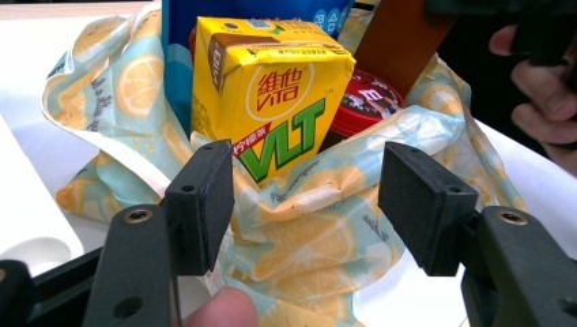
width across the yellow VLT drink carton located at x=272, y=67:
2.8 in
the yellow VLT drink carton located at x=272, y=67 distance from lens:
4.5 in
